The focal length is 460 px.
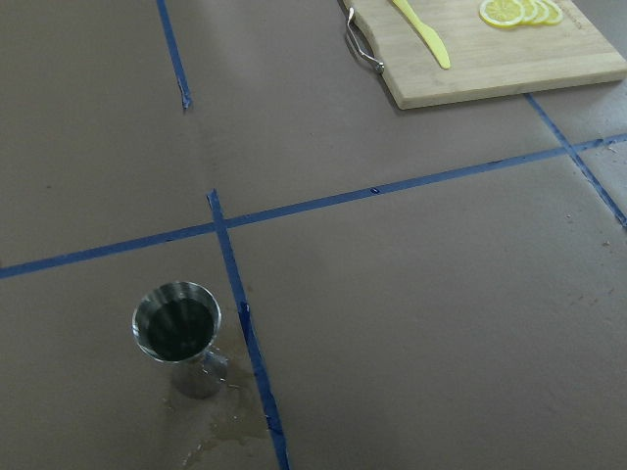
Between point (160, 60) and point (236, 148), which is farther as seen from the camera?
point (160, 60)

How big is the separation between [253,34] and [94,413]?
452mm

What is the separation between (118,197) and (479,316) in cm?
34.7

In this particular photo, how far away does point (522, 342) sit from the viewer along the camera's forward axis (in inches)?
15.49

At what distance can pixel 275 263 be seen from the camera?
40.8 centimetres

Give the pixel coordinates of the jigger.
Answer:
(177, 334)

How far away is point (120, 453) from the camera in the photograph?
32.1cm

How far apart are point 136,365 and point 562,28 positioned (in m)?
0.656

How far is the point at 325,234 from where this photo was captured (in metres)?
0.429

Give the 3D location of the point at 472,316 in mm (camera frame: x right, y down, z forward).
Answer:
(140, 70, 401)

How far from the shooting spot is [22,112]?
0.466 metres

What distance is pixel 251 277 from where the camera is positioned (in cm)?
39.9

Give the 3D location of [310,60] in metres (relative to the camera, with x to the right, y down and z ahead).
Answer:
(-0.005, -0.214, 0.549)

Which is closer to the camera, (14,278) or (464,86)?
(14,278)

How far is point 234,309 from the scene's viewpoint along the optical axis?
383mm

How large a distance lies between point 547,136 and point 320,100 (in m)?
0.265

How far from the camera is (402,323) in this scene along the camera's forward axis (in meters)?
0.391

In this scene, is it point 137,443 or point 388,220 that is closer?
point 137,443
